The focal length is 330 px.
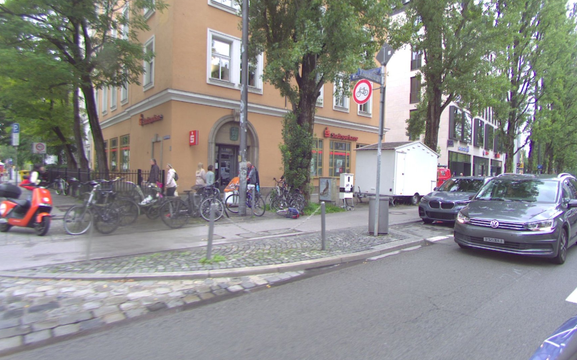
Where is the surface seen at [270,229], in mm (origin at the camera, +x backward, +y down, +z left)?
(-8499, 1210, 449)

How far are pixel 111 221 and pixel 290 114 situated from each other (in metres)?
8.09

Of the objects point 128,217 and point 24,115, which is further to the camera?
point 24,115

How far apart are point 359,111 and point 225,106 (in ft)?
36.4

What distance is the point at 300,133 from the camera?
12.2 m

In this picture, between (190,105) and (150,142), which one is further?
(150,142)

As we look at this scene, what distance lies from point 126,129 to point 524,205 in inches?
863

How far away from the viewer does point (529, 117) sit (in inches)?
1168

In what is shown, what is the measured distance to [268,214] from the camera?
11021 mm

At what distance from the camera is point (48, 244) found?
6.33m

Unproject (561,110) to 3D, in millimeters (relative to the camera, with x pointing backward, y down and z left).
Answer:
(-39442, -7983, -32376)

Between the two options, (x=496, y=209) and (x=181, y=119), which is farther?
(x=181, y=119)

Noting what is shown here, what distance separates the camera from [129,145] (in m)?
21.1

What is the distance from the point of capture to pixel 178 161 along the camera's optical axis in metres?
15.6

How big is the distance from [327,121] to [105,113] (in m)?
17.9

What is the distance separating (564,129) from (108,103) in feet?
157

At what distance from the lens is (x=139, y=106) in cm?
1865

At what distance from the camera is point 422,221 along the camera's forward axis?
1142cm

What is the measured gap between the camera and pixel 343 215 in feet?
37.9

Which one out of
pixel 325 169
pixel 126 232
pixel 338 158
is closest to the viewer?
pixel 126 232

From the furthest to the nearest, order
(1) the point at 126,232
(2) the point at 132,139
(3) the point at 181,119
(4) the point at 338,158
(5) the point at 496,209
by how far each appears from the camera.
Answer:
(4) the point at 338,158 > (2) the point at 132,139 > (3) the point at 181,119 > (5) the point at 496,209 > (1) the point at 126,232

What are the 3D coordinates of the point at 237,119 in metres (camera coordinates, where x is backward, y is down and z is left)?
(-17.28, -3.01, 2.66)

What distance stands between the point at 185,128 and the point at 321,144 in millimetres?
9596
